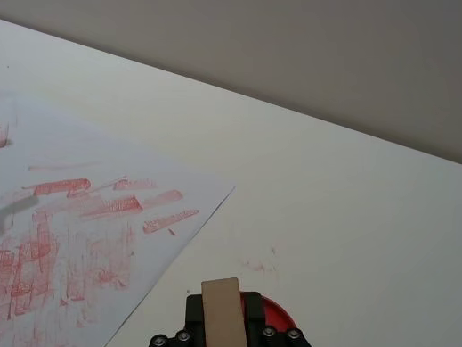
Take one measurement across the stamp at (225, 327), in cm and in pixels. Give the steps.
Physical span ~ 1.7 cm
Edge pixels: (204, 330), (244, 325)
Span in pixels = sqrt((244 - 204)**2 + (330 - 325)**2) = 40 px
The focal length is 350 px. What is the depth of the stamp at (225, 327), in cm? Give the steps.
Depth = focal length * physical span / span in pixels = 350 * 1.7 / 40 = 14.9 cm
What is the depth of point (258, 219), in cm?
26.6
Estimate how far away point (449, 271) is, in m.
0.241
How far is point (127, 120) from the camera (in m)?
0.337
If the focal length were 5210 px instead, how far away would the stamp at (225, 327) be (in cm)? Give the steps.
Depth = focal length * physical span / span in pixels = 5210 * 1.7 / 40 = 221.4 cm
